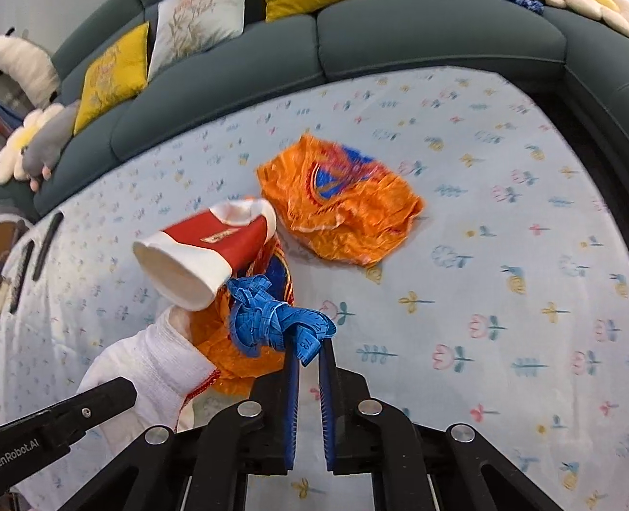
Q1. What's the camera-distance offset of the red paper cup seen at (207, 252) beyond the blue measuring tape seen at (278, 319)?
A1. That's about 1.1 inches.

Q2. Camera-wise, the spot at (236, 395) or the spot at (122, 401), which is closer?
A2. The spot at (122, 401).

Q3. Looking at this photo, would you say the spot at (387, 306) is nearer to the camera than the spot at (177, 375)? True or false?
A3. false

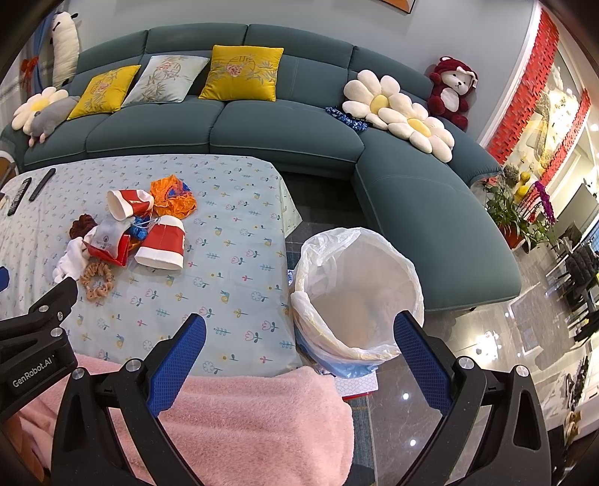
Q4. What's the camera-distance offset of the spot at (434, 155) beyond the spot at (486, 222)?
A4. That's about 11.9 inches.

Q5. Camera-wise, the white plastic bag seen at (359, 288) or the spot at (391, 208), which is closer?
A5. The white plastic bag seen at (359, 288).

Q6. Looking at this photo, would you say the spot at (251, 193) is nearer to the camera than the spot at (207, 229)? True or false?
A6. false

